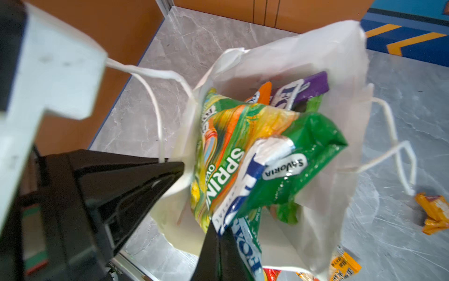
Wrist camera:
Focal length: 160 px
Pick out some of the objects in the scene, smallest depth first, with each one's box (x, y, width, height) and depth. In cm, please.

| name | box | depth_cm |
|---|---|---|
| yellow green snack bag | [191, 88, 156, 192] | 7.7 |
| orange snack wrapper | [245, 81, 27, 24] | 16.7 |
| purple snack bag | [270, 71, 59, 39] | 17.3 |
| orange snack wrapper | [296, 247, 66, 34] | 30.0 |

